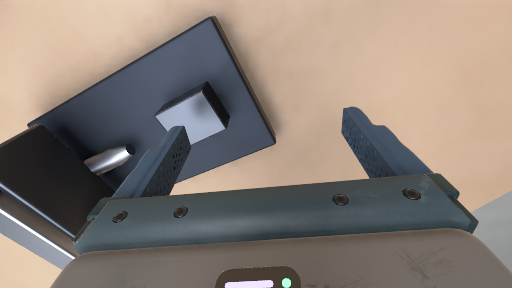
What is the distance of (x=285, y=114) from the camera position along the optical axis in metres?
0.241

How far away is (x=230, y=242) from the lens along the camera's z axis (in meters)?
0.064

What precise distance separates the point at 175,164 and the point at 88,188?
0.139m

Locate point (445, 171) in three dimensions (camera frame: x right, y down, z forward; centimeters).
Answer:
(23.3, 3.4, 27.8)

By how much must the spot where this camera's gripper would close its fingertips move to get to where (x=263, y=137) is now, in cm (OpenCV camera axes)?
(0.3, 0.4, 6.7)

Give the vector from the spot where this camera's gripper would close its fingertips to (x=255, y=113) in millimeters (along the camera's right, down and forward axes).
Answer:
(-6, -18, 53)

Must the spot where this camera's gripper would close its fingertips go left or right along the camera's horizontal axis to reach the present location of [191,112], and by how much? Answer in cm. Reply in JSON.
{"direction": "left", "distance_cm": 5.9}

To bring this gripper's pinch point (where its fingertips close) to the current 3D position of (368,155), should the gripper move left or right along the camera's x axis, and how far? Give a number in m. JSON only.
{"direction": "right", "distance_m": 0.054}

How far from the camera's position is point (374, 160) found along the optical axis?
113 mm

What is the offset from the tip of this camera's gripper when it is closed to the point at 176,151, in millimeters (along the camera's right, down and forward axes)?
(-55, 16, -20)

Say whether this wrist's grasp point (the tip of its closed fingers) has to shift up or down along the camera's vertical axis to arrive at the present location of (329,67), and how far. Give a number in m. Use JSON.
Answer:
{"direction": "up", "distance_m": 0.062}

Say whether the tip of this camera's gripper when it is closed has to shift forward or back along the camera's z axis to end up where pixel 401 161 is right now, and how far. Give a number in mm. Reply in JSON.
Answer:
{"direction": "back", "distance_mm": 65}

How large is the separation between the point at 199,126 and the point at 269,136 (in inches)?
2.82

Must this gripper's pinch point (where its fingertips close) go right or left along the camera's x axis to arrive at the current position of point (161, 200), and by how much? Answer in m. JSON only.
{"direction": "left", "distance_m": 0.038}

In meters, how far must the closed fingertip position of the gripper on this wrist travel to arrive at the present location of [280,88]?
0.079

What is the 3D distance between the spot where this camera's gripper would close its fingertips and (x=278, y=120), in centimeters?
8.5

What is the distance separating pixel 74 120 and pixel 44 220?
0.309ft

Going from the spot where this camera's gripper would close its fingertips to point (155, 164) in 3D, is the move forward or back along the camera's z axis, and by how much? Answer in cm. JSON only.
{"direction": "back", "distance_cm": 4.0}

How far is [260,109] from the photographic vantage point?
22.0cm

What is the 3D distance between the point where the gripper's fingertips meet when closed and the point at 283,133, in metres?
0.093
